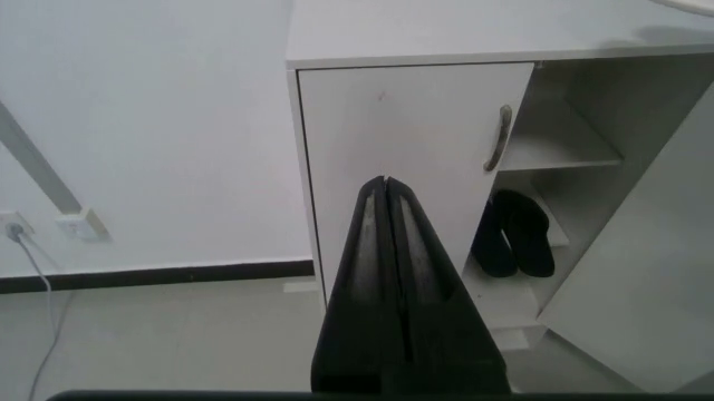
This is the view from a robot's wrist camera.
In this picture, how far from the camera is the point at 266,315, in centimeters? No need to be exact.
95 cm
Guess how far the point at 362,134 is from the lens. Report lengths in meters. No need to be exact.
0.40 m
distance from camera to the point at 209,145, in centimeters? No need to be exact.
72 cm
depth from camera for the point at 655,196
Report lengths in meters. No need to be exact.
0.52 m
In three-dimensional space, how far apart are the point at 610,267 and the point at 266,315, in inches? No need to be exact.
30 in
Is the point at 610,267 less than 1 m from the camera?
Yes
